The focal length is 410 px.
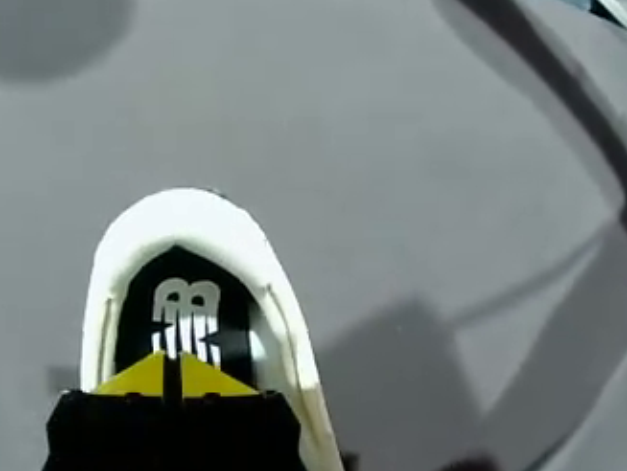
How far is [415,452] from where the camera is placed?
0.214 meters

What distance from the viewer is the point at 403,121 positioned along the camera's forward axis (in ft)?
0.889

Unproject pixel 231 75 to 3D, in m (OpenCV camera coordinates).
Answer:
(-0.050, -0.105, 0.247)

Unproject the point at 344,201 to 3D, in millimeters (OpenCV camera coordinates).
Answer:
(19, -20, 242)

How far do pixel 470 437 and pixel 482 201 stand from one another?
15.5 cm

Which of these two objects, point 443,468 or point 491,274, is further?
point 491,274

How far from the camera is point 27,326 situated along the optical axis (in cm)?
17.5

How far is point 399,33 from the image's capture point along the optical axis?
29.8cm

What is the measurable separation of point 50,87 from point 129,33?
2.70 inches

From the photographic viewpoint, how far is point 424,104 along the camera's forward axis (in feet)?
0.921

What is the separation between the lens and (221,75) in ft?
0.805

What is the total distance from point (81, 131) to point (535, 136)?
35.1 centimetres

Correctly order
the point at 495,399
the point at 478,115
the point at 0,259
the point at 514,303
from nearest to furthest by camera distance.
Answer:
the point at 0,259 → the point at 495,399 → the point at 514,303 → the point at 478,115

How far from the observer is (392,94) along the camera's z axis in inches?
10.83

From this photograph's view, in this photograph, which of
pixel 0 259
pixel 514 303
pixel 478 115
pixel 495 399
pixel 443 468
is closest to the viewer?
pixel 0 259

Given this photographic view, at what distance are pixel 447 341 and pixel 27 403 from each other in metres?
0.243

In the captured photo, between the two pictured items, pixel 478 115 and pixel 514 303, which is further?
pixel 478 115

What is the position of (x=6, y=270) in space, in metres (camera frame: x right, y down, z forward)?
(-0.168, 0.023, 0.178)

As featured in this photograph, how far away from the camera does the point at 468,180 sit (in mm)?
272

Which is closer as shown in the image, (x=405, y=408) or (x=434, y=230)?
(x=405, y=408)

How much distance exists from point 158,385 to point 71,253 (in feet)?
0.485

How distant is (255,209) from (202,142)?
0.171 feet

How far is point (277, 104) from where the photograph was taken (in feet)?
0.818
